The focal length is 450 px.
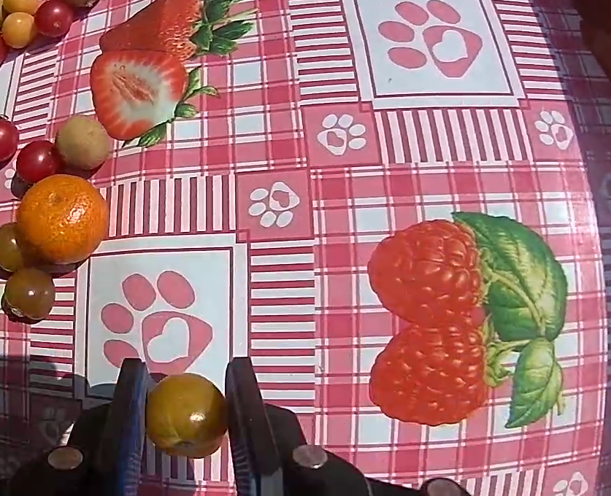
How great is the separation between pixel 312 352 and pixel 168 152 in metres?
0.104

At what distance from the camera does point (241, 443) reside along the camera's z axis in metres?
0.085

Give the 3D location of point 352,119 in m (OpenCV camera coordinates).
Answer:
(0.021, -0.054, 0.185)

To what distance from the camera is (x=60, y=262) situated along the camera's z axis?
0.160 m

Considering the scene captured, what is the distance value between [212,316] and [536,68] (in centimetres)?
18.8

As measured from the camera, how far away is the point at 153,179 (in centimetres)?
18.3

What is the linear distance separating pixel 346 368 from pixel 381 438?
3.1 centimetres

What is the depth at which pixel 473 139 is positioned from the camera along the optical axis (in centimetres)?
18.0

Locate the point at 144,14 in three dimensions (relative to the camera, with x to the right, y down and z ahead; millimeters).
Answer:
(-77, -124, 202)

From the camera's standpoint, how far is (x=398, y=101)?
185 mm

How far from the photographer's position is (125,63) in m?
0.198

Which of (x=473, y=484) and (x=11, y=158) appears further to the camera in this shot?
(x=11, y=158)

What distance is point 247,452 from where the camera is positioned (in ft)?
0.262

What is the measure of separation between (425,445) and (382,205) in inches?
3.72

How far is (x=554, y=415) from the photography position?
157mm

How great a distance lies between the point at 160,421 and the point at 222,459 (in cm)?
6.9

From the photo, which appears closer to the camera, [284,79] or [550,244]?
[550,244]

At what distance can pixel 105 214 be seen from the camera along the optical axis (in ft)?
0.552

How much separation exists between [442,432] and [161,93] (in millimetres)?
188

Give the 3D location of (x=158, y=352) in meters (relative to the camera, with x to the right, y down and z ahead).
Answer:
(-0.058, 0.042, 0.169)
